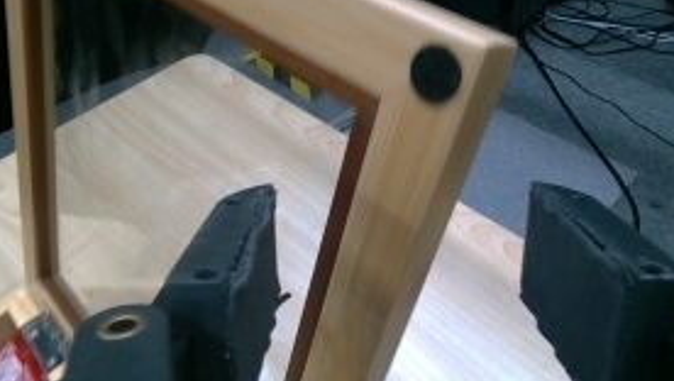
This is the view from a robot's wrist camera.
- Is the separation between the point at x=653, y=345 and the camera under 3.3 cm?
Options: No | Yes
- No
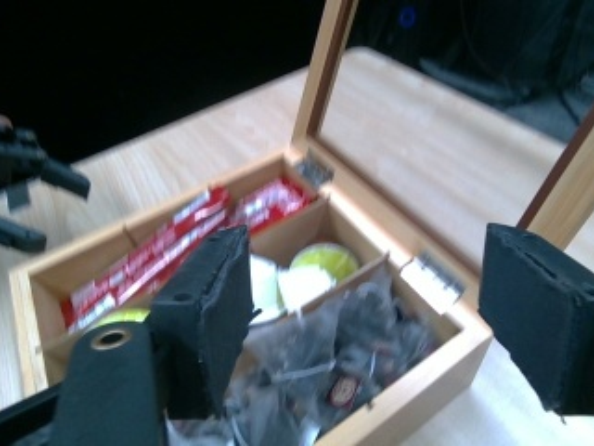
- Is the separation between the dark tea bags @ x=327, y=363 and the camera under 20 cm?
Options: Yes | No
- No
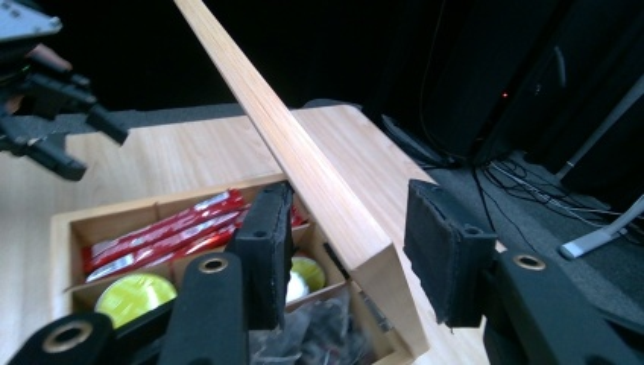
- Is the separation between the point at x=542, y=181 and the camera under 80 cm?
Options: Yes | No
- No
